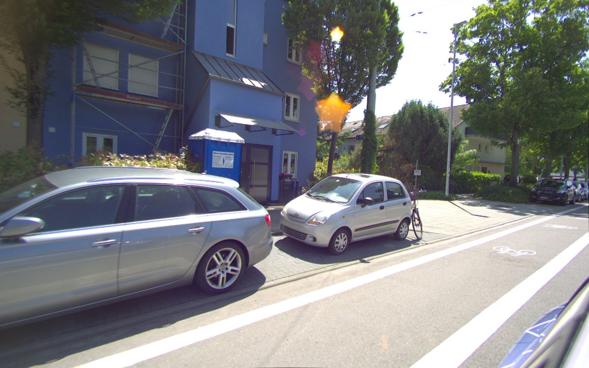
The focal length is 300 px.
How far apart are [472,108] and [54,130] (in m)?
25.2

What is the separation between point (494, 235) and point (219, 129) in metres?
8.06

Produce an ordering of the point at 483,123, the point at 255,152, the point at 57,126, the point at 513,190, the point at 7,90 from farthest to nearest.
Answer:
1. the point at 483,123
2. the point at 513,190
3. the point at 255,152
4. the point at 57,126
5. the point at 7,90

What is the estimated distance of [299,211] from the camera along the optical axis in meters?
6.09

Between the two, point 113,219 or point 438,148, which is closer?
point 113,219

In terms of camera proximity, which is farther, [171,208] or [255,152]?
[255,152]

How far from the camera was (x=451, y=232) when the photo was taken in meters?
8.53

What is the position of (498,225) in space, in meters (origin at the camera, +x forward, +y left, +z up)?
(10.56, -7.23, -1.50)

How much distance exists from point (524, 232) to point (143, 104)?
1266cm

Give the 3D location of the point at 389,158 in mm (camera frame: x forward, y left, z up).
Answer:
(22134, -7208, 1565)

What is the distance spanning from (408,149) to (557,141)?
17.4m

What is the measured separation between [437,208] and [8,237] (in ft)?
47.4

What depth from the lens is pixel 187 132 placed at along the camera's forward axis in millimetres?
11014

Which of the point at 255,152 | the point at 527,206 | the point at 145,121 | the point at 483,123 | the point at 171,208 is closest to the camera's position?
the point at 171,208

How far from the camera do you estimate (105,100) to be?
32.0 ft

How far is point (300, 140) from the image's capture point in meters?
15.3

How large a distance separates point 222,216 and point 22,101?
6596mm

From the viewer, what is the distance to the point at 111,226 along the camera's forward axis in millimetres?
3057

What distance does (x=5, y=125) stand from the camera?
27.7ft

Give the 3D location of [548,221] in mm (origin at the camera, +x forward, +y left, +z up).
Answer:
(11325, -9579, -1483)

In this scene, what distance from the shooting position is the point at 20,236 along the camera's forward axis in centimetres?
261

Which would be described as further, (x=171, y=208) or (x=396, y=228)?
(x=396, y=228)

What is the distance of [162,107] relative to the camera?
10.7 meters
